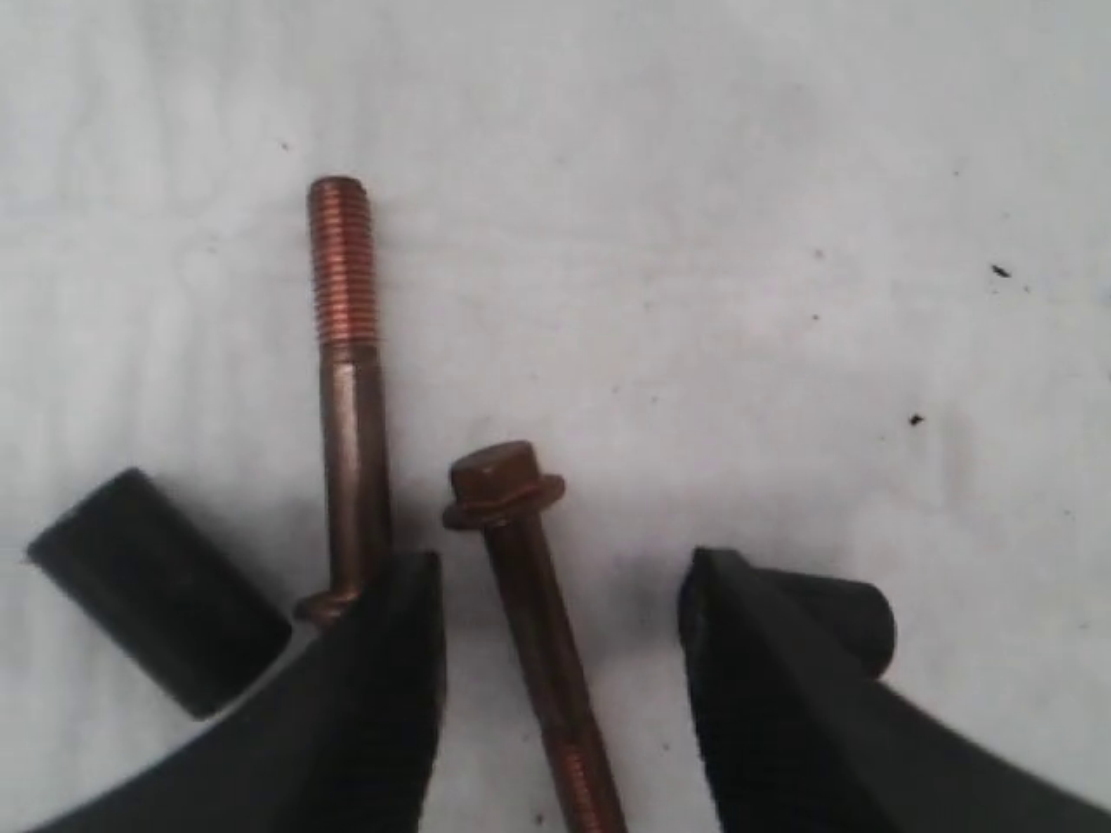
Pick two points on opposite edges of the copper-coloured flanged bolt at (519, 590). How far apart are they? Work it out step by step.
Actual span ~ 5.7 cm
Edges: (493, 446), (554, 783)
Span in the image = sqrt((554 - 493)**2 + (783 - 446)**2) = 342 px
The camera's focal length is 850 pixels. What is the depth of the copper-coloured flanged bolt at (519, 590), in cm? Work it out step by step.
Distance from the camera = focal length * actual span / span in the image = 850 * 5.7 / 342 = 14.2 cm
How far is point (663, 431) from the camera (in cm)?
15.5
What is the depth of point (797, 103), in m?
0.164
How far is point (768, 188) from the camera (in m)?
0.162
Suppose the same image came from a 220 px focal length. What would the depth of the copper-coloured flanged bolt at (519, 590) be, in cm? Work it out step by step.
Distance from the camera = focal length * actual span / span in the image = 220 * 5.7 / 342 = 3.7 cm
